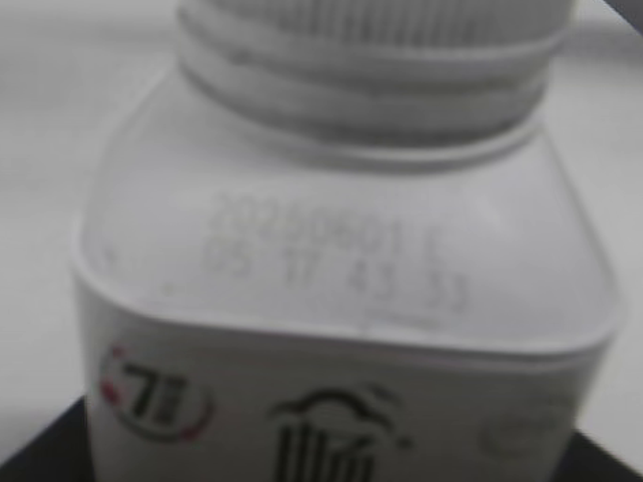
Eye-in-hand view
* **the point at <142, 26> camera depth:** 34 cm
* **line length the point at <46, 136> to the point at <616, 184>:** 22 cm
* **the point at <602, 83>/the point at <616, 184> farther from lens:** the point at <602, 83>
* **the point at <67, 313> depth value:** 18 cm
